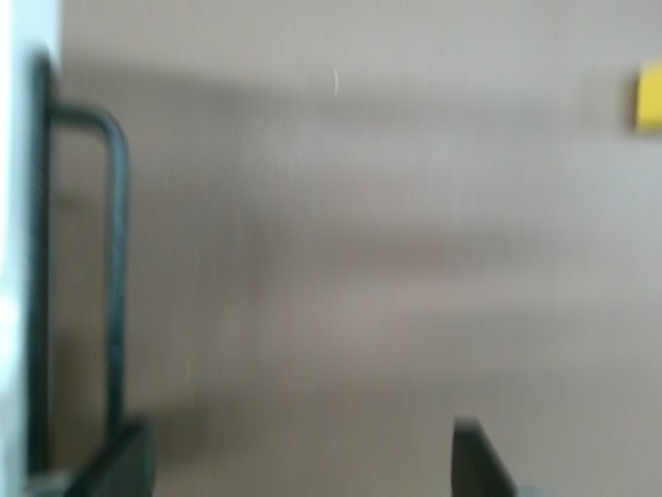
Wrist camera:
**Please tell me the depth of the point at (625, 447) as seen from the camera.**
0.460 m

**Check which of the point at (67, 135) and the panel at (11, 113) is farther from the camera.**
The point at (67, 135)

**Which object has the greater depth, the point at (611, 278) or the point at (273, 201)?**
The point at (611, 278)

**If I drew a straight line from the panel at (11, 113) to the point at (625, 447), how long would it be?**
0.531 m

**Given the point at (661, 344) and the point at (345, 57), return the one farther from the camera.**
The point at (661, 344)

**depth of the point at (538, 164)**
0.426 m

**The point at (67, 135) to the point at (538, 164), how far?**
0.359 m

